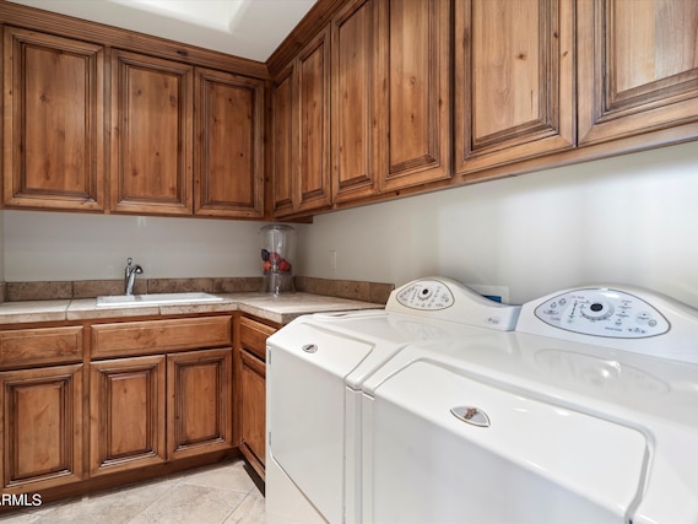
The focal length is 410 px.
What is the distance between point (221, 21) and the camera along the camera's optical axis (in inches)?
87.5

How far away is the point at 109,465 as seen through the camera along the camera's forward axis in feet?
6.42

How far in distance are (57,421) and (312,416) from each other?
145cm

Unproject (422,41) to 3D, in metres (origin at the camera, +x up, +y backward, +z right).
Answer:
(0.79, -1.46, 0.26)

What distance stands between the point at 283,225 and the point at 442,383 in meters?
2.11

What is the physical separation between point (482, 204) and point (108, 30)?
217 centimetres

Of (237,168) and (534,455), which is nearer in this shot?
(534,455)

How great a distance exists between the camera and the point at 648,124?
0.89m

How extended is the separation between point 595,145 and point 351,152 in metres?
1.06

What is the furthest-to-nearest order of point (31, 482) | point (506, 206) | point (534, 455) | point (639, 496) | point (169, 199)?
point (169, 199) > point (31, 482) > point (506, 206) > point (534, 455) > point (639, 496)

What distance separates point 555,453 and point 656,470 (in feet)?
0.38

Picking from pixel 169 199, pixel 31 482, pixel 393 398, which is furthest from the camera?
pixel 169 199

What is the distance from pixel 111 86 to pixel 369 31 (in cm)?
149

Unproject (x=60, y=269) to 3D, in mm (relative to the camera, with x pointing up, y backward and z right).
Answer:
(-43, -2362, -1673)

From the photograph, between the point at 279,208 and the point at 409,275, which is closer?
the point at 409,275

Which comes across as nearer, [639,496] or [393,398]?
[639,496]

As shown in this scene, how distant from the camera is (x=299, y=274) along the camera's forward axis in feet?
9.66

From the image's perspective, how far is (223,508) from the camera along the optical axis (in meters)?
1.84

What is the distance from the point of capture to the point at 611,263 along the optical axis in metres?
1.18

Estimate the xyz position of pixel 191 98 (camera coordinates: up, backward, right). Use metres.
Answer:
(0.98, -2.45, -0.94)

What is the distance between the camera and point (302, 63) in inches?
89.3

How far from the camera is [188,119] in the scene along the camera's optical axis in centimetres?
245

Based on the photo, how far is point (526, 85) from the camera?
3.72ft
